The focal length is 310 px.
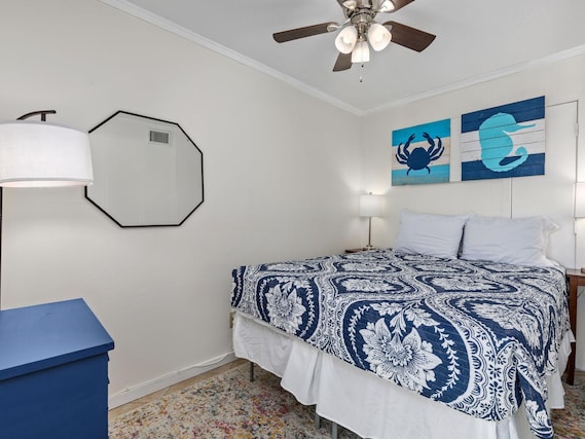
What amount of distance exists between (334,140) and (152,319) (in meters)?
2.67

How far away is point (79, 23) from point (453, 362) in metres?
2.64

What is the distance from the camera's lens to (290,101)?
10.4ft

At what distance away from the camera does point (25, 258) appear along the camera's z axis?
1.73 metres

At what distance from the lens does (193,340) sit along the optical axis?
2429 millimetres

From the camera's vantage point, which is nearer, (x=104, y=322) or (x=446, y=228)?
(x=104, y=322)

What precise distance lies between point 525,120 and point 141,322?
355 cm

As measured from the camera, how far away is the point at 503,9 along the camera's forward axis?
6.62 feet

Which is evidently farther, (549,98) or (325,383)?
(549,98)

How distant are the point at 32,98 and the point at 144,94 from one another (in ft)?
2.02

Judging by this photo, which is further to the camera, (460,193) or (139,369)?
(460,193)

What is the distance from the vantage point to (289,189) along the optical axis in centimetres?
316

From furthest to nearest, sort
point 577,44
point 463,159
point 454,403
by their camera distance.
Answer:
1. point 463,159
2. point 577,44
3. point 454,403

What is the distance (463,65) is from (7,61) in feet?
10.7

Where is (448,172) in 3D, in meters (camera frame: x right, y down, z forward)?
(1.66, -0.50, 3.26)

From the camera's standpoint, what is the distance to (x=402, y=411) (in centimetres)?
133

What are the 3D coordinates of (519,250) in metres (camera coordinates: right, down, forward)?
(1.81, 0.25, 2.43)

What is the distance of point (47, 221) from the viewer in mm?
1800

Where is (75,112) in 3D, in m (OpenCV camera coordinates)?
(-1.29, -0.64, 1.89)

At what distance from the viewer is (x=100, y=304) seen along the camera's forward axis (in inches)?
78.0

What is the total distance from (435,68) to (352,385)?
277 centimetres

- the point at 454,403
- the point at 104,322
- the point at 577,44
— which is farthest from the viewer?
the point at 577,44

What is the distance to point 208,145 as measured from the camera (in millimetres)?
2511
